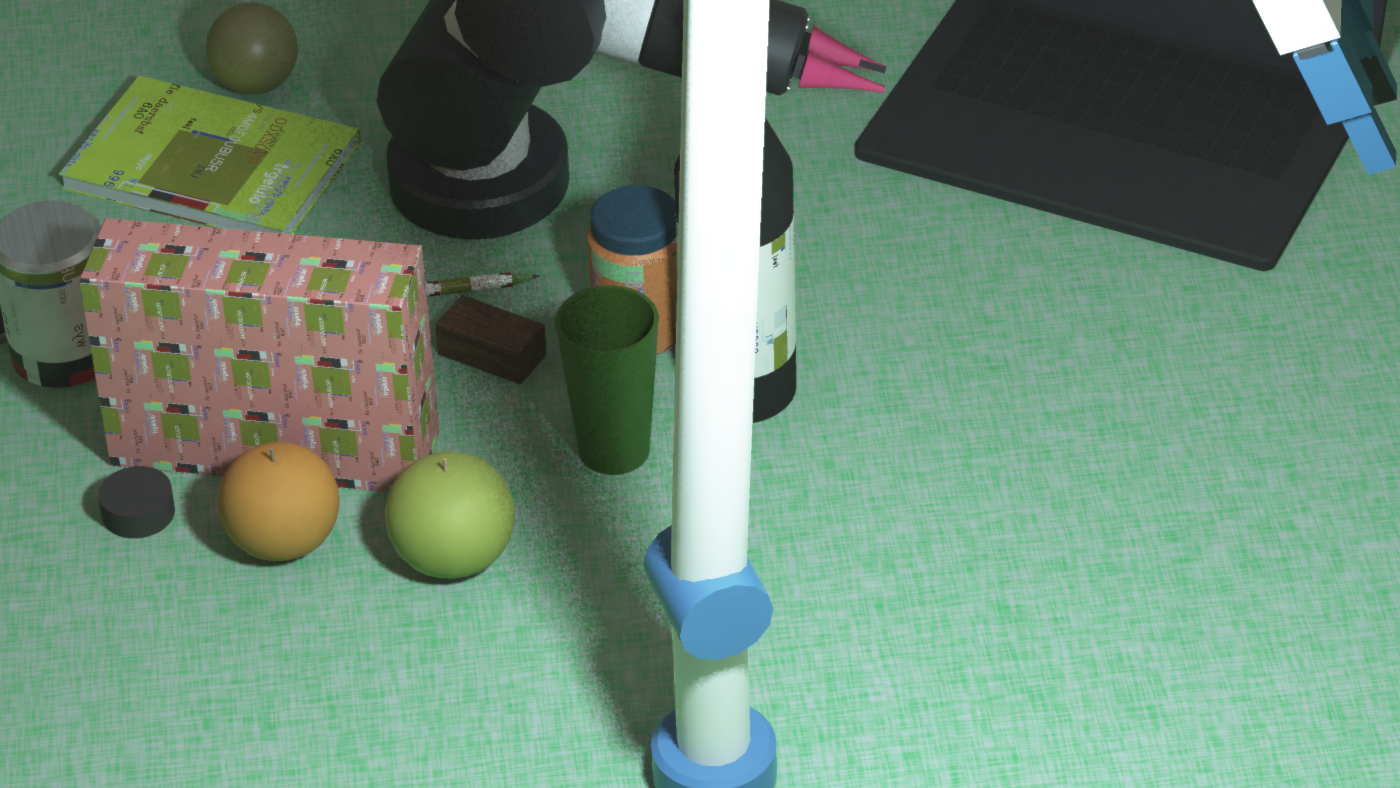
What's the distance from my viewpoint to the laptop at (x=1118, y=119)? 3.0 meters
How far into the scene is the block at (x=491, y=339), counting from the camera? 2.8 meters
Quick one: is the block at (x=491, y=339) under 0.017 meters wide? No
